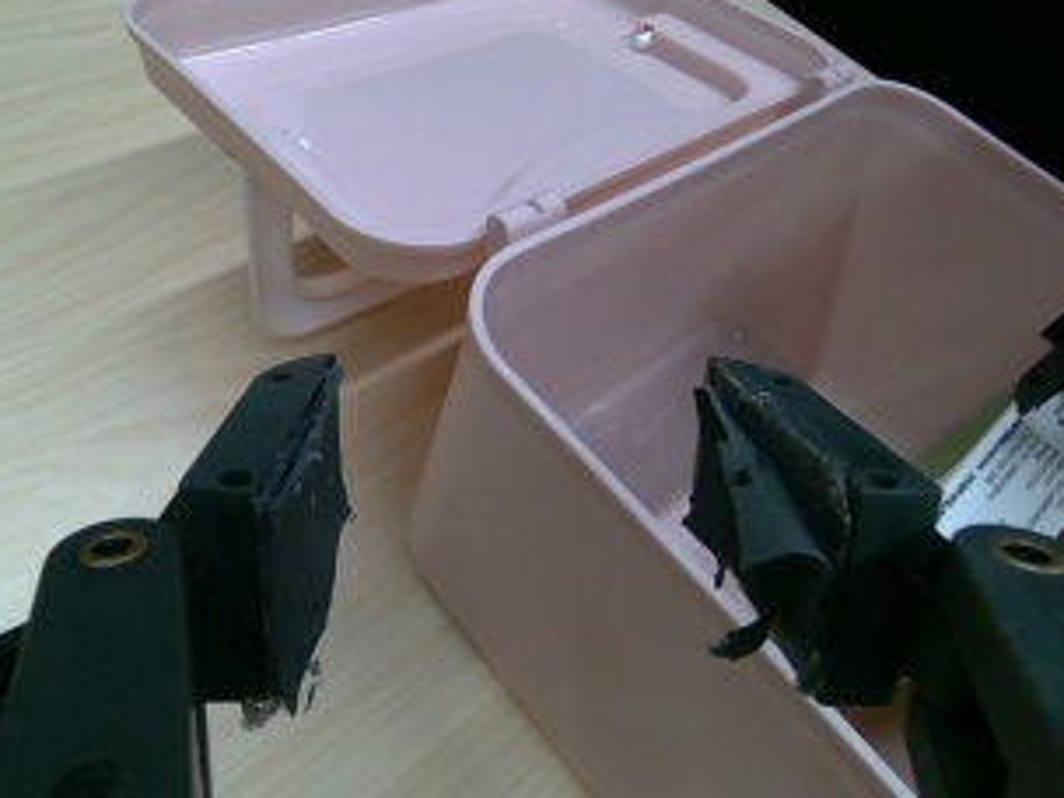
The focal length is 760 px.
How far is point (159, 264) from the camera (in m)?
0.313
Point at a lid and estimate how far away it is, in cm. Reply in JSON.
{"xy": [446, 96], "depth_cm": 27.2}
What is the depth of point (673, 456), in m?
0.310
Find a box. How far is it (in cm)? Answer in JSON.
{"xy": [740, 204], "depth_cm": 25.7}
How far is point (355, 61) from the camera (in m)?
0.278
